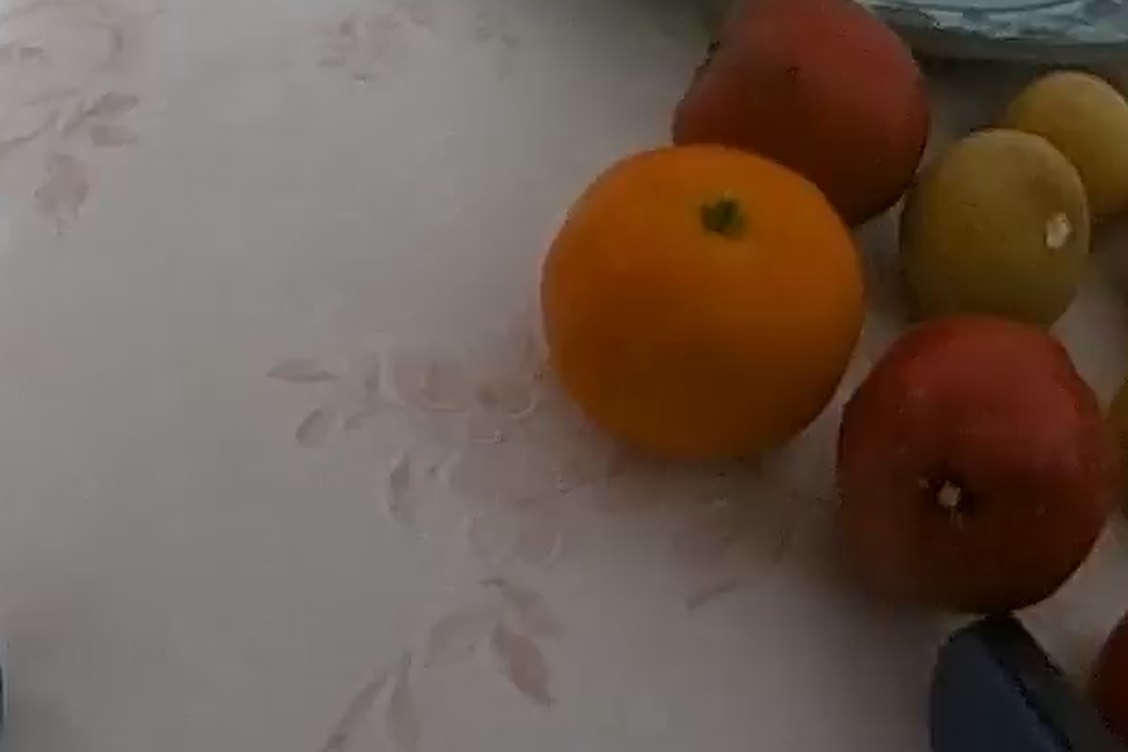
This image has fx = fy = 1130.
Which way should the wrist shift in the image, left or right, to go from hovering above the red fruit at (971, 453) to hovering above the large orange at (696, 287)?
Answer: Left
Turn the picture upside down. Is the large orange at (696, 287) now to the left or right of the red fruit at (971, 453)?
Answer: Right
